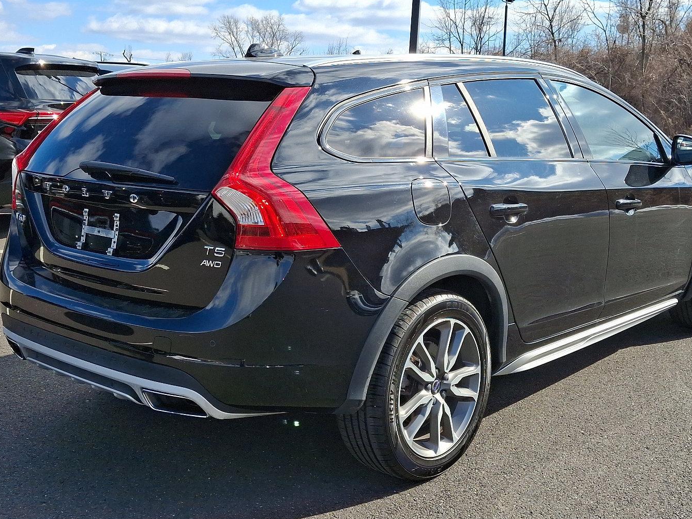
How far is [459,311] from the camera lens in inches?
130

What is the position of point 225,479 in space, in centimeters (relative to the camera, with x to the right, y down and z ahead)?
(-50, 92, 329)

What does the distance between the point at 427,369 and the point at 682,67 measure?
36263 millimetres

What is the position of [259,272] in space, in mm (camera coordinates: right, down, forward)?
(-298, 46, 2751)

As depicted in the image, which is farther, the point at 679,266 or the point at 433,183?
the point at 679,266

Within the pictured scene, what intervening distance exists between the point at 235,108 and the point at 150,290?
77 centimetres

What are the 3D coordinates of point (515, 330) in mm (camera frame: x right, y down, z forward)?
(789, 329, 3663)

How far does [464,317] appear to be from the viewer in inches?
132

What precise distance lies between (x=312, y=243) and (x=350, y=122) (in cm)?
60

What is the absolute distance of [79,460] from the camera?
3.43 m

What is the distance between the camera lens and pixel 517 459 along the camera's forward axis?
3.47 m

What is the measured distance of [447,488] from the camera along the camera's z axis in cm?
324

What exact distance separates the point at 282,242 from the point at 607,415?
214 cm

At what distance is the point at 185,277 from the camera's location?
2868 mm

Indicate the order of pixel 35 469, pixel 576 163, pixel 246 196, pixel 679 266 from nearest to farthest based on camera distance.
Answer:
pixel 246 196
pixel 35 469
pixel 576 163
pixel 679 266

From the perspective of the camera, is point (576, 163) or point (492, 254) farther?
point (576, 163)

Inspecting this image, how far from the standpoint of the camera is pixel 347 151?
3.07 m

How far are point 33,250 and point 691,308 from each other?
13.4ft

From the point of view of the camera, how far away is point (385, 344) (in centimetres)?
303

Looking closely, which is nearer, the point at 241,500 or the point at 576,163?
the point at 241,500

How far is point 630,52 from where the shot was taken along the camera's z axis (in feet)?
133

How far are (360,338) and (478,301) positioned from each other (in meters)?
0.85

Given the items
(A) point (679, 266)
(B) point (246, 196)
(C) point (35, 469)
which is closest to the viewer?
(B) point (246, 196)
